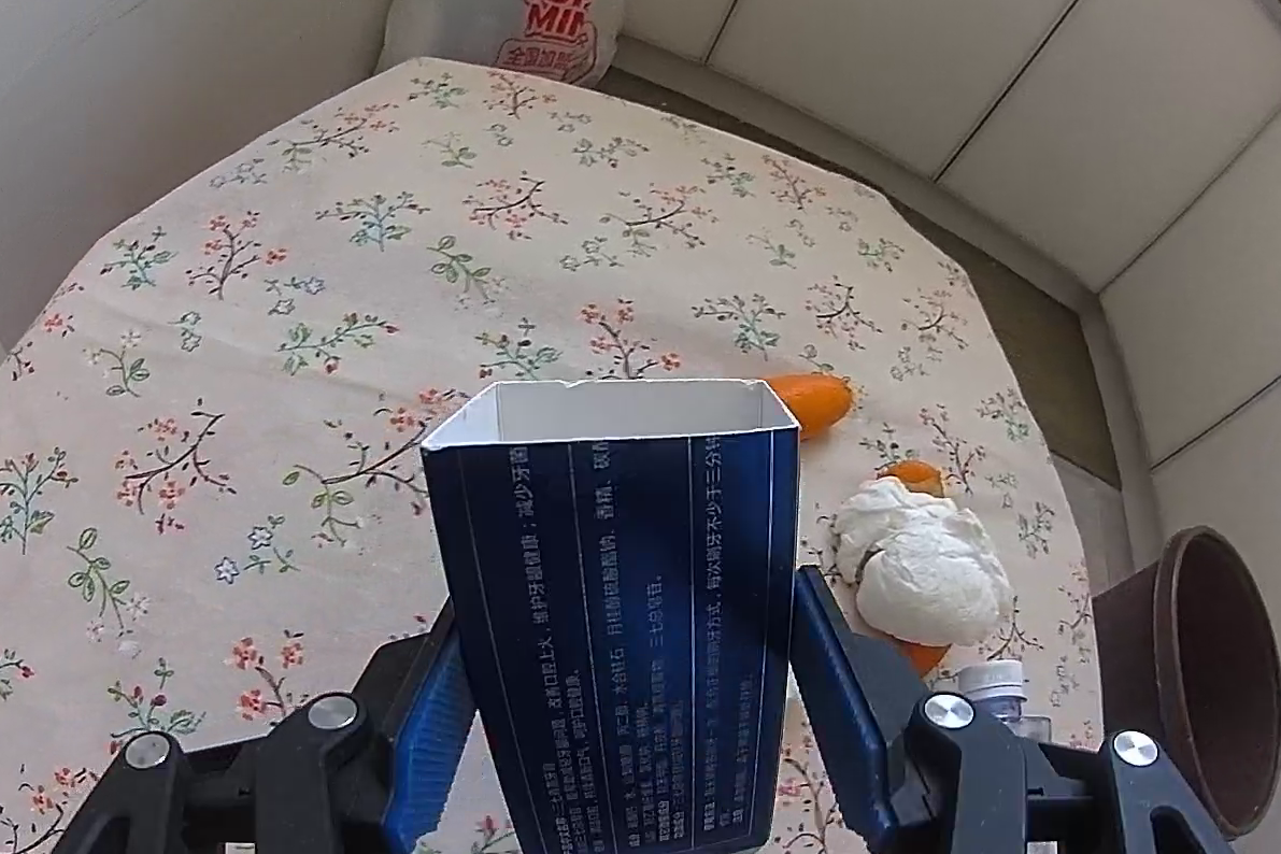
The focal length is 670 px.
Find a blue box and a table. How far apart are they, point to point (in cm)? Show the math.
Blue box: at (623, 657), depth ≈ 10.1 cm
Table: at (225, 356), depth ≈ 24.6 cm
Difference in the image plane ≈ 18.9 cm
Depth difference = 24.6 - 10.1 = 14.5 cm
Distance = sqrt(difference in the image plane^2 + depth difference^2) = sqrt(18.9^2 + 14.5^2) = 23.8 cm
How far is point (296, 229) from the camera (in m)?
0.29
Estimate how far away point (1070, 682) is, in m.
0.31
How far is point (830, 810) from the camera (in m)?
0.23
